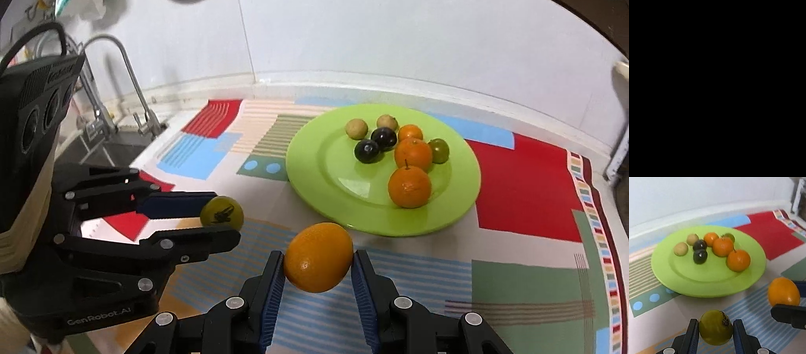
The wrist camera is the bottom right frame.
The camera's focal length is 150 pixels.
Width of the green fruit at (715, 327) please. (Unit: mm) approximately 26 millimetres
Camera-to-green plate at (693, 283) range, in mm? approximately 239 millimetres
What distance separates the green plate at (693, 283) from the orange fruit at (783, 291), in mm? approximately 147 millimetres
